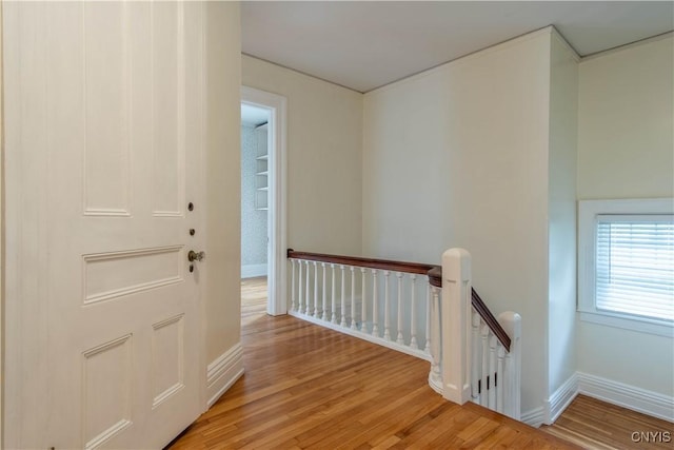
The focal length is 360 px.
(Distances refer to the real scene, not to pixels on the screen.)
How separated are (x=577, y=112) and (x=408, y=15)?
2028 mm

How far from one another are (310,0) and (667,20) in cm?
283

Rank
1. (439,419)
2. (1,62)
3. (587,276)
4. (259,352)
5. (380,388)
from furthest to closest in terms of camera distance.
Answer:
(587,276)
(259,352)
(380,388)
(439,419)
(1,62)

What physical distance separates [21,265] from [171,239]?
24.2 inches

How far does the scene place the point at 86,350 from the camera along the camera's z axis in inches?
50.8

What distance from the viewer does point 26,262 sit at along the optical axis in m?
1.10

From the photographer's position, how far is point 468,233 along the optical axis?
140 inches

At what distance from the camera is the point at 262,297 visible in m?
4.85

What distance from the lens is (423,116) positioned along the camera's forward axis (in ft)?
13.0

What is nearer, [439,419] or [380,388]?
[439,419]

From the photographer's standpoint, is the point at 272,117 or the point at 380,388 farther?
the point at 272,117

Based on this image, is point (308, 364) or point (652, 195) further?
point (652, 195)

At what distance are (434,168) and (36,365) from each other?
3.54m

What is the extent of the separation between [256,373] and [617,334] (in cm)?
330

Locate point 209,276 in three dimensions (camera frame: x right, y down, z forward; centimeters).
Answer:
(-72, 29, 203)

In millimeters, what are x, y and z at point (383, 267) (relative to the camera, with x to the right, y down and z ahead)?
(397, 357, 3051)

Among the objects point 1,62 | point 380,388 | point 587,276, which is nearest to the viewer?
point 1,62

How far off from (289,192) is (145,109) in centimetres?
236

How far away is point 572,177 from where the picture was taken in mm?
3463

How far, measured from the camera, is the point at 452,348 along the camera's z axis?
2113 millimetres

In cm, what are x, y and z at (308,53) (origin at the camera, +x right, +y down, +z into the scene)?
(-28, -167, 349)

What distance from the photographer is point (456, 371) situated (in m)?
2.08

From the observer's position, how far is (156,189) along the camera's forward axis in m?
1.58
